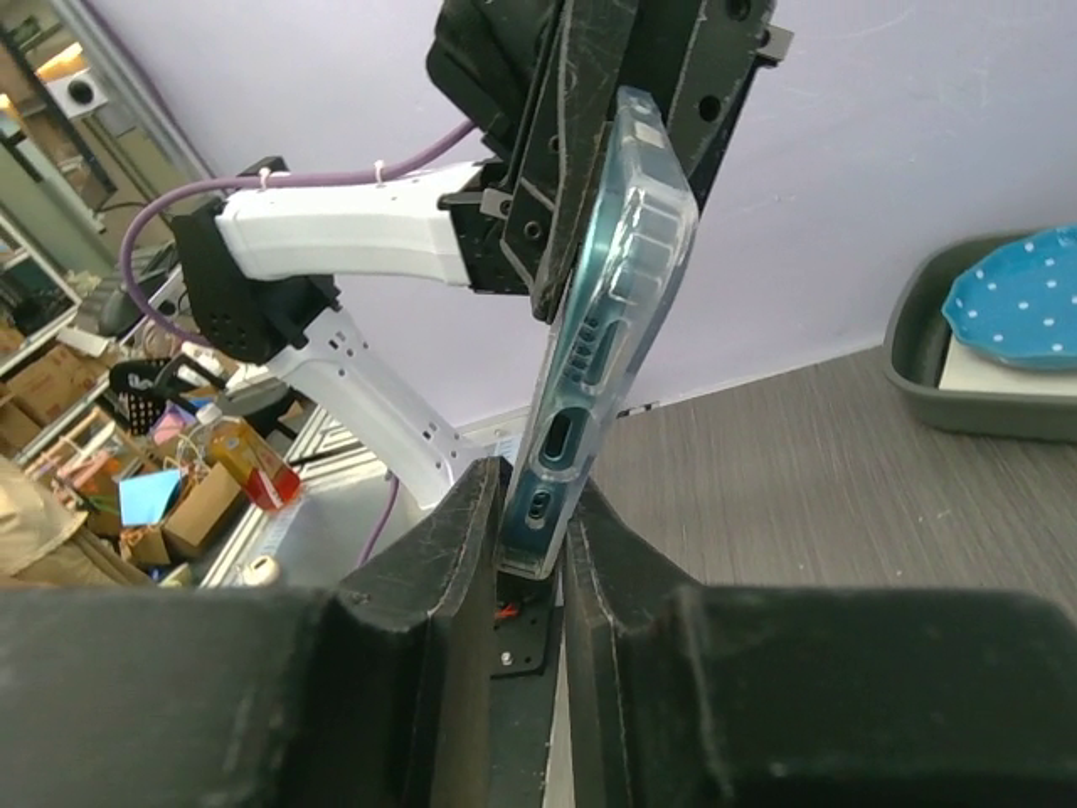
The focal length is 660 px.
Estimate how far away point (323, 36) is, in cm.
65.5
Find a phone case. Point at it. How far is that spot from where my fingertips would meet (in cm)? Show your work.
Where the fingertips would meet: pixel (528, 483), depth ≈ 14.9 cm
Phone case: pixel (636, 248), depth ≈ 9.1 cm
Forward = object depth − fingertip depth = 9.1 − 14.9 = -5.8 cm
Right of the fingertips ≈ 1.6 cm
Down from the fingertips ≈ -3.9 cm
Distance = √(forward² + right² + down²) = √((-5.8)² + 1.6² + (-3.9)²) = 7.2 cm
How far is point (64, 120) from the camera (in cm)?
61.4
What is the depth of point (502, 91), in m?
0.29
